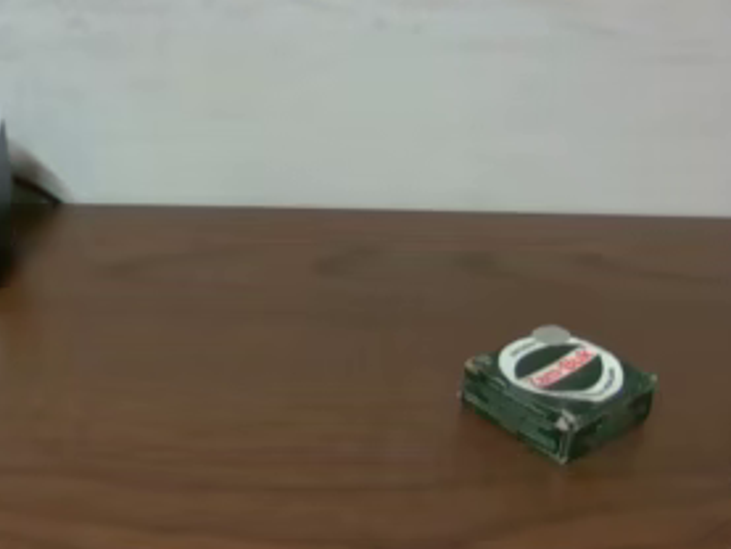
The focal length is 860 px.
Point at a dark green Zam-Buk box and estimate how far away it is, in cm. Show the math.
Location: (555, 389)
Edge pixels: (481, 355), (629, 429)
Apparent size = sqrt((629 - 481)^2 + (429 - 355)^2) = 165 px
Real size ≈ 7.3 cm
Distance = focal length * real size / apparent size = 860 * 7.3 / 165 = 38.0 cm
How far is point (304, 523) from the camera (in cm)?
34.6
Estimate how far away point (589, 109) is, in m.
0.573
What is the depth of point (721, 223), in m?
0.600
